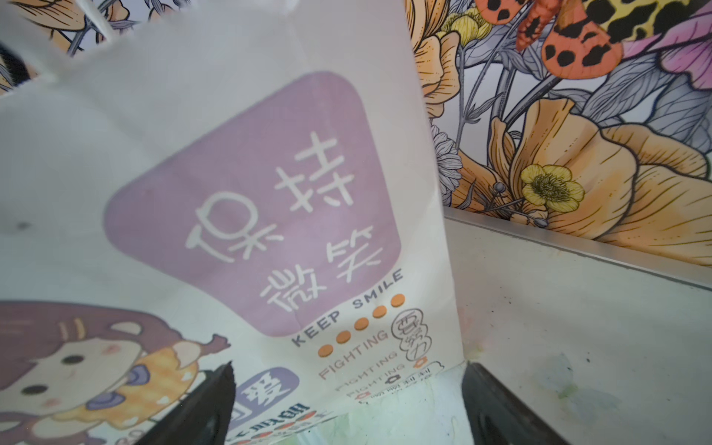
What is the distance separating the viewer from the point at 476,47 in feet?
0.821

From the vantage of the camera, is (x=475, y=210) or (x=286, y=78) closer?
(x=286, y=78)

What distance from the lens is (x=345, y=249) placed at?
0.105m

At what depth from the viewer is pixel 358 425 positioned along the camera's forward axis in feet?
0.742

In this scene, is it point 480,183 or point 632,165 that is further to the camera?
point 480,183

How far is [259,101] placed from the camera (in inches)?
2.52

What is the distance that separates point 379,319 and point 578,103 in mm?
253

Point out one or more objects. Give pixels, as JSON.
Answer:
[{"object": "bag", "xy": [231, 193]}]

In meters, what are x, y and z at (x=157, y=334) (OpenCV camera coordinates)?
(-0.079, 0.038, 0.102)

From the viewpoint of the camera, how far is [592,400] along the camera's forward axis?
179mm

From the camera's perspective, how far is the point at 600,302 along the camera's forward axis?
0.220 metres

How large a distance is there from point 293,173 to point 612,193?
12.52 inches

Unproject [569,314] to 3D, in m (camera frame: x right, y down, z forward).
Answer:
(0.197, 0.066, 0.222)

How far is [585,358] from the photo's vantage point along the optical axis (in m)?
0.197

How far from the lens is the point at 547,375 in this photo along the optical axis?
0.198m

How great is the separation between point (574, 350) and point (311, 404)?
21.4 centimetres

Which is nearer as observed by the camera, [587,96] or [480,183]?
[587,96]

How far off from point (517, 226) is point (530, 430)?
12.82 inches
